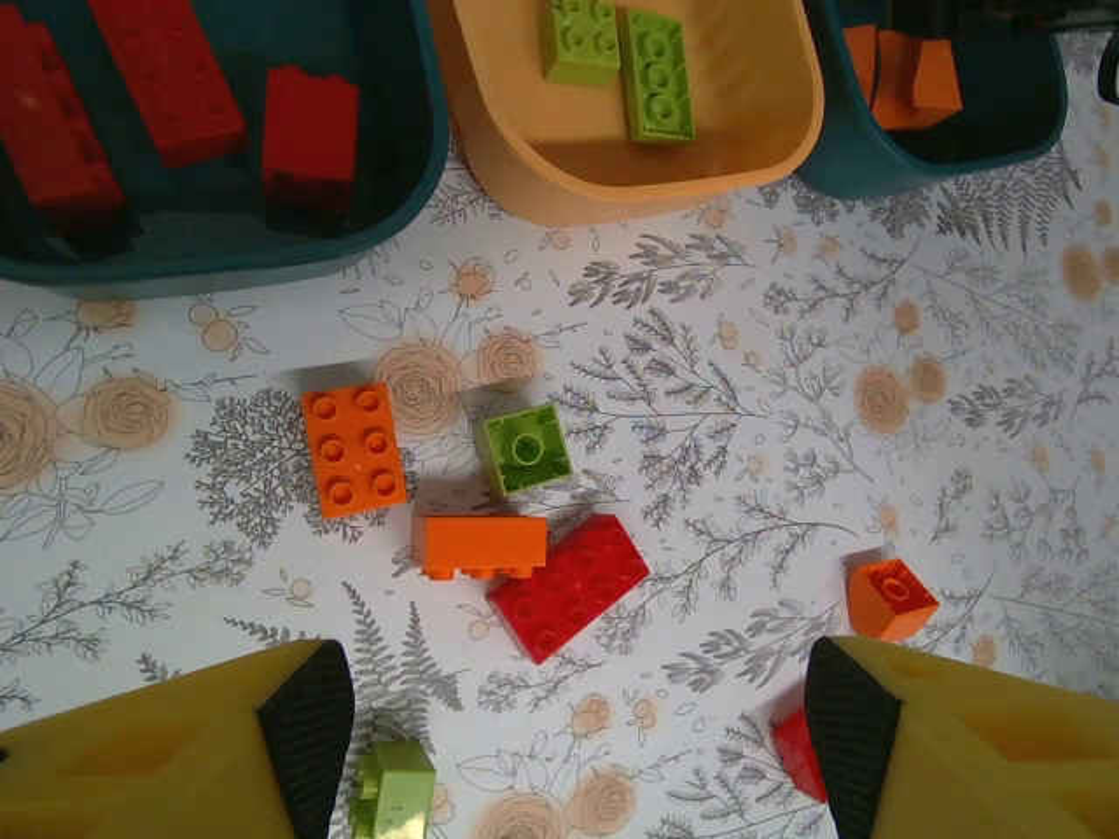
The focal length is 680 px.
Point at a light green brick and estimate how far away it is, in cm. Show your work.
Position in the image: (389, 789)
Opposite edges: (357, 789), (432, 789)
Size in the image = 432 - 357 = 75 px
Actual size ≈ 2.6 cm
Distance from the camera = focal length · actual size / size in the image = 680 · 2.6 / 75 = 23.6 cm
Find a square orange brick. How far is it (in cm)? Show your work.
Position in the image: (355, 450)
Opposite edges: (343, 389), (365, 511)
Size in the image = √((365 - 343)² + (511 - 389)²) = 124 px
Actual size ≈ 4.7 cm
Distance from the camera = focal length · actual size / size in the image = 680 · 4.7 / 124 = 25.8 cm
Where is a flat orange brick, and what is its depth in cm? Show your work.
Position in the image: (483, 546)
Opposite edges: (479, 516), (479, 579)
Size in the image = 579 - 516 = 63 px
Actual size ≈ 2.5 cm
Distance from the camera = focal length · actual size / size in the image = 680 · 2.5 / 63 = 27.0 cm
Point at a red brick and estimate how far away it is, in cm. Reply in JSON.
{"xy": [565, 588], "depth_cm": 28.2}
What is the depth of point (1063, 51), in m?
0.487
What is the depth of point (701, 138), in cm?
34.8
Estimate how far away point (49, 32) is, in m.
0.246
